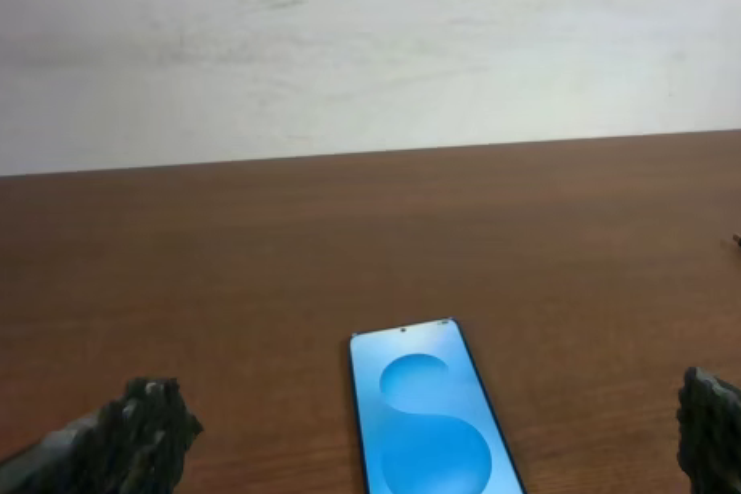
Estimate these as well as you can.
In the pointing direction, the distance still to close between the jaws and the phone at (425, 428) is 13 cm.
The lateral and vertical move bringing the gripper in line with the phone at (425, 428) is 1 cm left and 15 cm down.
